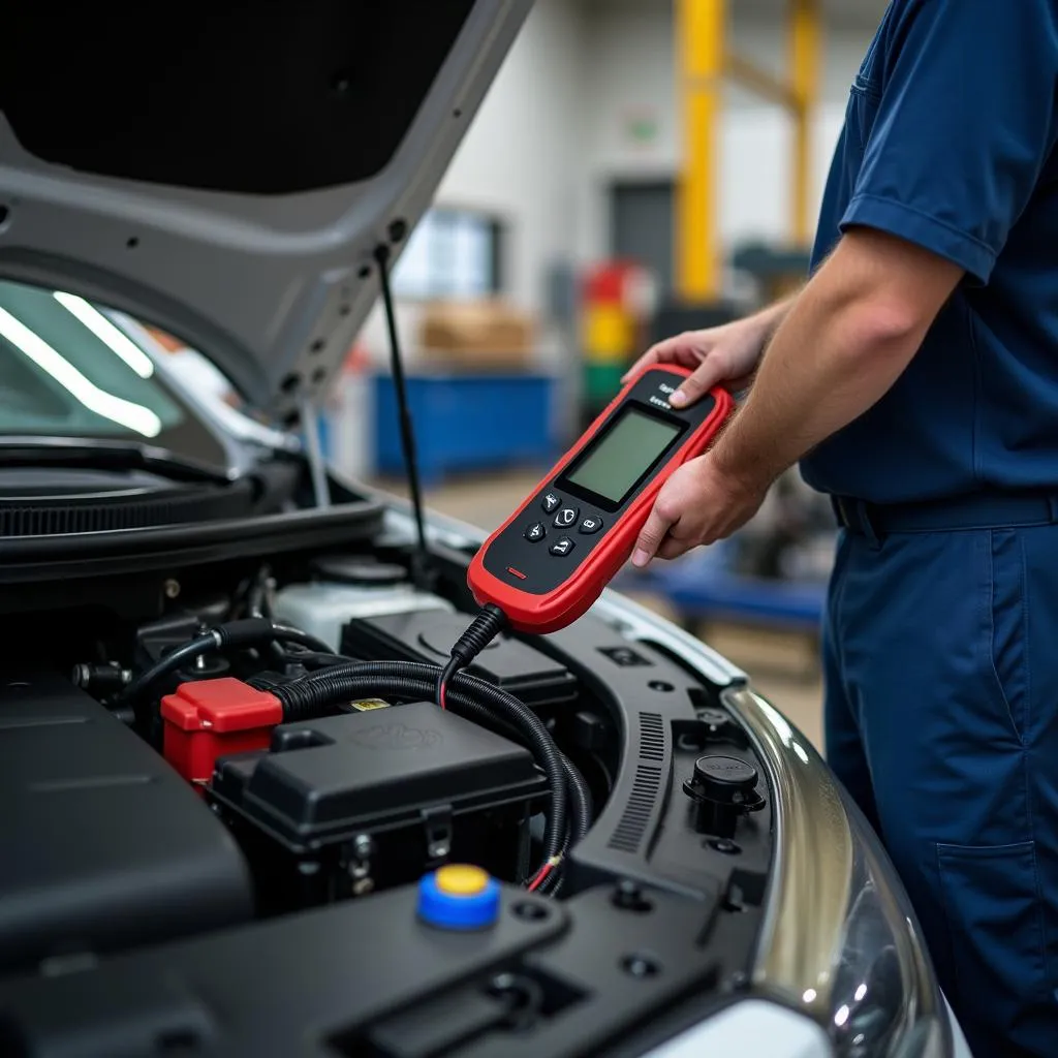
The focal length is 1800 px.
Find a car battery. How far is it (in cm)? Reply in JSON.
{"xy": [377, 801], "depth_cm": 124.6}
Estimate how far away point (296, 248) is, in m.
1.823
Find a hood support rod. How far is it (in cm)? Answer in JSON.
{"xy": [406, 427], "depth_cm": 185.0}
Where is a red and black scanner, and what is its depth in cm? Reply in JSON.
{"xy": [593, 503], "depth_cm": 160.9}
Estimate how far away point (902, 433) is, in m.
1.519
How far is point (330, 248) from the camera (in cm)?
184.0
